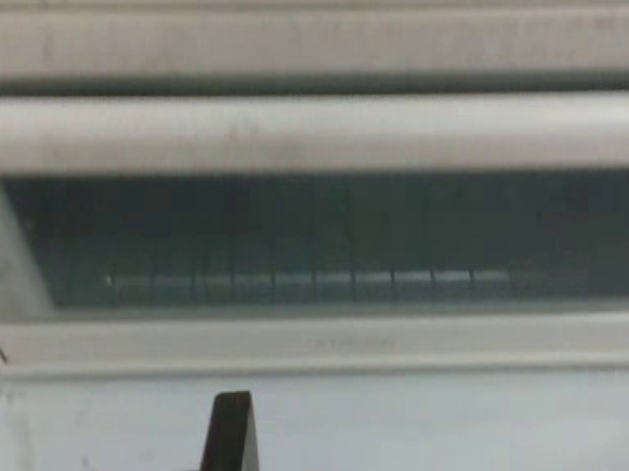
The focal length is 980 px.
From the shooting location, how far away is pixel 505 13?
1.113 feet

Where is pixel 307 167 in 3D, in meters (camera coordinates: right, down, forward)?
(-0.002, -0.023, 0.330)

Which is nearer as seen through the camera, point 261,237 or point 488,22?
point 488,22

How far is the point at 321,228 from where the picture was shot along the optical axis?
1.950ft

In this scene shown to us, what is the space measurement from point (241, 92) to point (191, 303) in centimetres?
26.1

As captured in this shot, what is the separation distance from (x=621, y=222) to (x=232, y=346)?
0.752 ft

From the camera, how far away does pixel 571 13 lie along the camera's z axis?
340 mm

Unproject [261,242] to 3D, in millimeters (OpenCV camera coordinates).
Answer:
(-33, 4, 606)

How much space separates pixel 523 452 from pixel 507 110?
0.32 metres

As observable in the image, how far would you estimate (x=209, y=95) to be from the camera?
0.37 metres

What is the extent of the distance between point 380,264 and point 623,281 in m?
0.14

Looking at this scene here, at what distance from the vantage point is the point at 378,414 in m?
0.60

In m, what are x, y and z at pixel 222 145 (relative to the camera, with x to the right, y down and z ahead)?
(-0.030, -0.029, 0.320)

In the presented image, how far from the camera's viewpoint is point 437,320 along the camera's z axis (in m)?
0.57

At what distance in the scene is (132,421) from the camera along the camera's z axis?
23.44 inches

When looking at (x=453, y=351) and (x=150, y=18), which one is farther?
(x=453, y=351)

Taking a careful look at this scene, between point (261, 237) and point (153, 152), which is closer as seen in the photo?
point (153, 152)

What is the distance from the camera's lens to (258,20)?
0.34m

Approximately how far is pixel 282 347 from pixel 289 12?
10.78 inches

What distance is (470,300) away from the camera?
0.60m

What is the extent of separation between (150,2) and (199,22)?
1.7cm
